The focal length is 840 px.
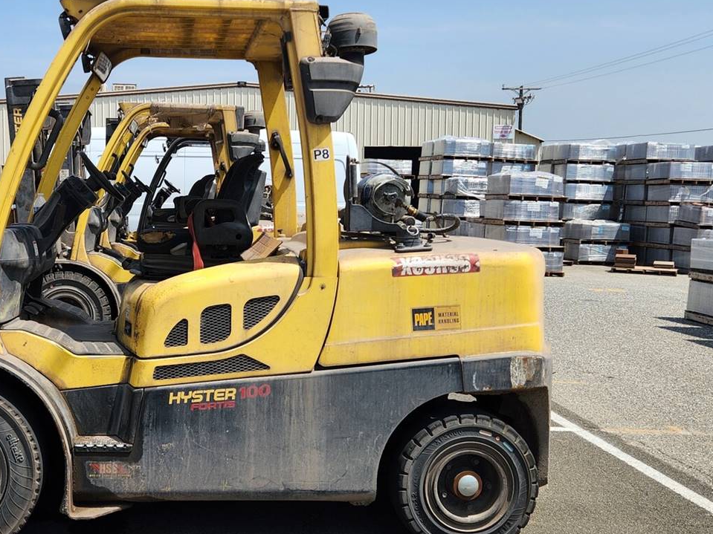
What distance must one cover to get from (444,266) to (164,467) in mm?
1621

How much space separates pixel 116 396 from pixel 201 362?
464 mm

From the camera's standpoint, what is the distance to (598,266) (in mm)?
21633

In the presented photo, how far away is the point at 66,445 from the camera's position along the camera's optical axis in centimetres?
363

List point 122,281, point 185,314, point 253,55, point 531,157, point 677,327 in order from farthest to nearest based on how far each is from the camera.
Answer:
point 531,157, point 677,327, point 122,281, point 253,55, point 185,314

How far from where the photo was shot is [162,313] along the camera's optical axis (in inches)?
148

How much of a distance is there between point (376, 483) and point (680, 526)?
1814mm

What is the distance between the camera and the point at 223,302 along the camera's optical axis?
150 inches

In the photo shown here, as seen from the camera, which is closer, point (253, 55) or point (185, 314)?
point (185, 314)

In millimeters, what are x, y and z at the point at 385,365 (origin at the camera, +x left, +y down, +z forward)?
(-128, 462, 4012)

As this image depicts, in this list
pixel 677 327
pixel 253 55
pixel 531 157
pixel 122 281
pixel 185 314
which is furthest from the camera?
pixel 531 157

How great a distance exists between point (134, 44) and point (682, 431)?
497 centimetres

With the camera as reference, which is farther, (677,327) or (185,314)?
(677,327)

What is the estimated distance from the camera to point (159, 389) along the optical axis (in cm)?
377

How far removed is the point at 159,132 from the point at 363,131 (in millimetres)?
21039

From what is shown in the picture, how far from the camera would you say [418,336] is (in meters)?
4.06

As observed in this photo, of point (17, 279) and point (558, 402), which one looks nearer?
point (17, 279)

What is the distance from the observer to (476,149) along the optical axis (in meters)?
22.2

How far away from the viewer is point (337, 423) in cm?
395

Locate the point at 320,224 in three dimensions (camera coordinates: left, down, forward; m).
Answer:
(0.17, -0.20, 3.87)

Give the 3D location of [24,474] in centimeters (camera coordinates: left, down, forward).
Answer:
(150, 94, 362)

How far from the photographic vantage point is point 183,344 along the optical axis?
379cm

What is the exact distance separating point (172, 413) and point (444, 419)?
51.6 inches
